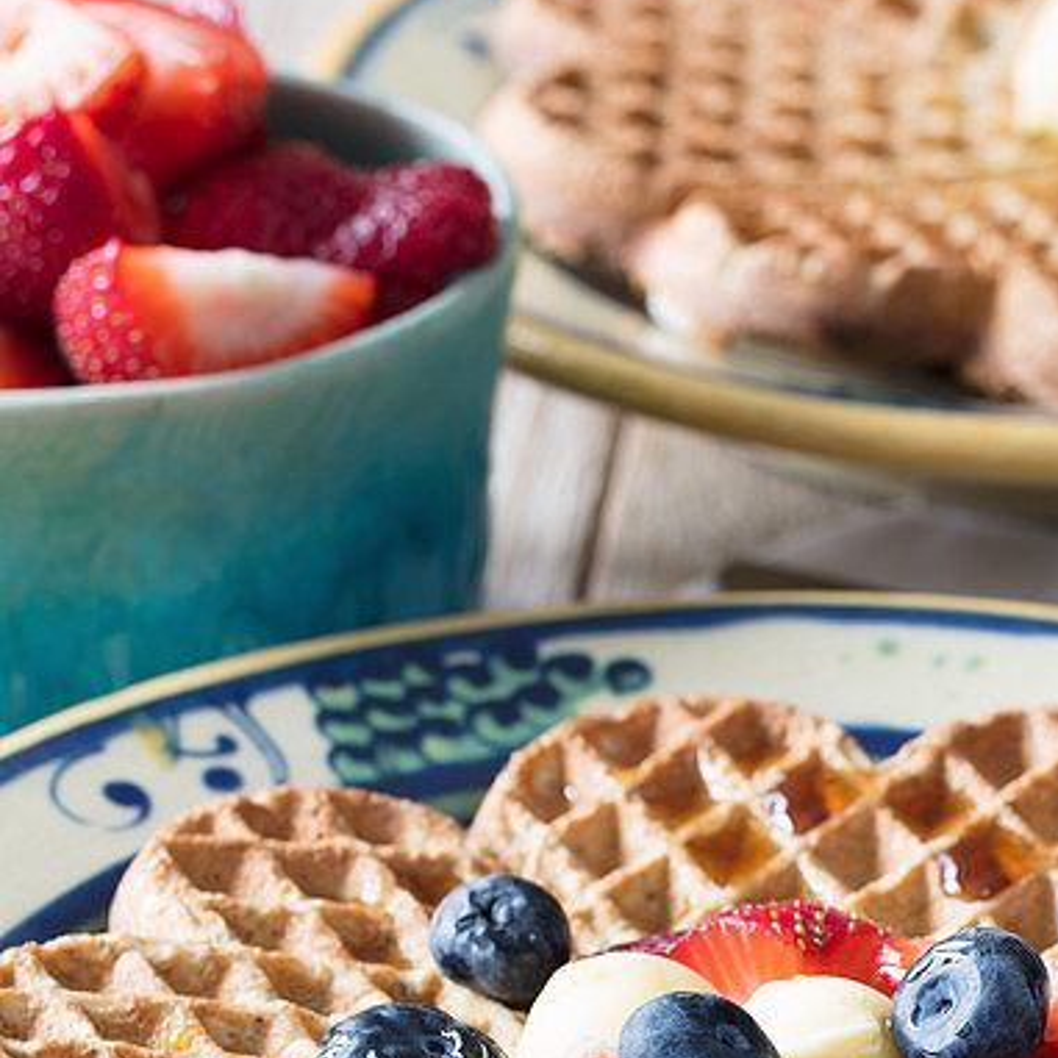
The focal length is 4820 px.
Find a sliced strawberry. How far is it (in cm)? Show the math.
Location: (195, 312)
Opposite edges: (56, 317), (373, 304)
Size in pixels = sqrt((373 - 56)**2 + (317 - 304)**2) = 317 px
Physical size ~ 3.3 cm
Distance from the camera = focal length * physical size / size in pixels = 4820 * 3.3 / 317 = 50.2 cm
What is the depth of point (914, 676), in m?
0.490
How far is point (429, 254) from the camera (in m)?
0.511
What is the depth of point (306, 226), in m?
0.512
